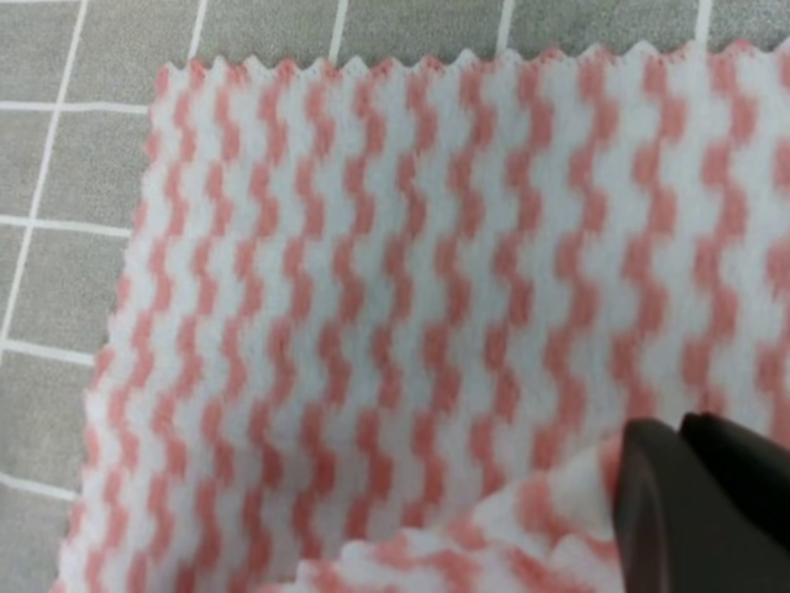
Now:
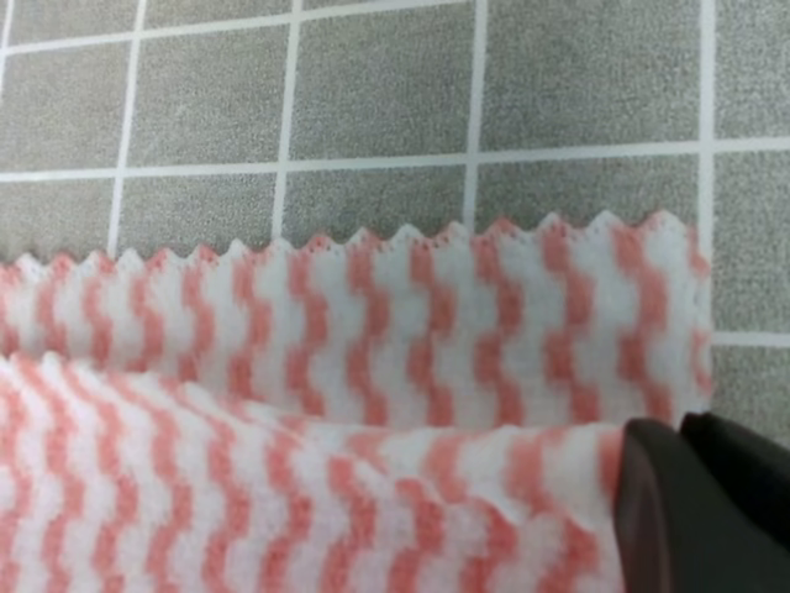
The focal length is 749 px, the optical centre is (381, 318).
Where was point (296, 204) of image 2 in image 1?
[525, 18]
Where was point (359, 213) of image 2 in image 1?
[589, 26]
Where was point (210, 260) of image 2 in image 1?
[437, 68]
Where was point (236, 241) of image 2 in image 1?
[464, 51]
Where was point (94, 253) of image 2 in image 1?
[318, 60]
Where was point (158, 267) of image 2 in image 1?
[384, 73]
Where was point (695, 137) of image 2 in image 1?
out of view
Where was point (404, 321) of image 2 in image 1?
[630, 124]
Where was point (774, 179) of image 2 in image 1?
out of view
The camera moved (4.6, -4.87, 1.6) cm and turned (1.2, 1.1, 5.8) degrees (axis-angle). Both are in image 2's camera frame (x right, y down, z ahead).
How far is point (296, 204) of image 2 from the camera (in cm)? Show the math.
Match in image 1: (525, 18)
Lens distortion: small
Without the rotation = (525, 18) rotated by (-1.2, -1.1, -5.8) degrees = (479, 25)
Disparity in x = 479 - 296 = 183 px
Pixels from centre = 479 - 381 = 98 px
Depth = (focal length * move right - pixels from centre * move ahead) / disparity = (749 * 4.6 - 98 * 1.6) / 183 = (3445.4 - 156.8) / 183 = 3288.6 / 183 = 18.0 cm
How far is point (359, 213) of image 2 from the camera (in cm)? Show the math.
Match in image 1: (589, 26)
Lens distortion: small
Without the rotation = (589, 26) rotated by (-1.2, -1.1, -5.8) degrees = (543, 27)
Disparity in y = 27 - 213 = -186 px
Pixels from centre = 27 - 318 = -291 px
Depth = (focal length * move down - pixels from centre * move ahead) / disparity = (749 * (-4.87) - (-291) * 1.6) / (-186) = (-3647.63 - (-465.6)) / (-186) = -3182.03 / (-186) = 17.1 cm
